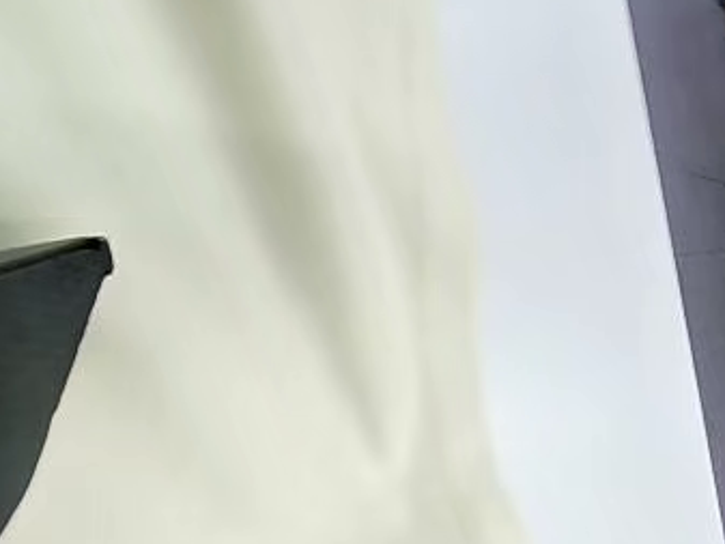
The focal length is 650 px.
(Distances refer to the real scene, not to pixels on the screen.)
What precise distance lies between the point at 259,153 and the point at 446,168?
75mm

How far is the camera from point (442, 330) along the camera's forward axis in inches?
7.36

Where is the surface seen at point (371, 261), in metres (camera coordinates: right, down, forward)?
(0.002, -0.003, 0.166)

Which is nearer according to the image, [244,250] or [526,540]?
[244,250]

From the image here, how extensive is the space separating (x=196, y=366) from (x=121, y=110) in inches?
1.90

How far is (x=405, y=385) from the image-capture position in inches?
6.72

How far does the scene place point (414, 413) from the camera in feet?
0.566

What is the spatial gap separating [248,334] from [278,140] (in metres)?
0.044

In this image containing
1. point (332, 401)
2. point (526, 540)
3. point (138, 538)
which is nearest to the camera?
point (138, 538)

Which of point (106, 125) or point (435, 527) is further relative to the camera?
point (435, 527)

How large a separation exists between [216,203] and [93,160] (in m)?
0.025

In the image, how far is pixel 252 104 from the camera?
5.63 inches

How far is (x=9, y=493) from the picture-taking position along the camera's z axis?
0.082m

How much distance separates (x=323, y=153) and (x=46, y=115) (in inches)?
2.49

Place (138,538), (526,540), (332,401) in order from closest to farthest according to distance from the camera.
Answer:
1. (138,538)
2. (332,401)
3. (526,540)

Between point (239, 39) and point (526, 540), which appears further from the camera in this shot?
point (526, 540)

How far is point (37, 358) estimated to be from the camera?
8.4cm

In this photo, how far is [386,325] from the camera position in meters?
0.168

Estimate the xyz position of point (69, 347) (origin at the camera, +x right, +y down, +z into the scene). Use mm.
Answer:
(-38, 9, 90)

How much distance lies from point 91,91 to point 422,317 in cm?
10.0

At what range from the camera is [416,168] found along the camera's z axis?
18.8 centimetres

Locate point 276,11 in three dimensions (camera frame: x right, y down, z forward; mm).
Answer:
(-20, -61, 152)

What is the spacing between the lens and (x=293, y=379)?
0.143 metres
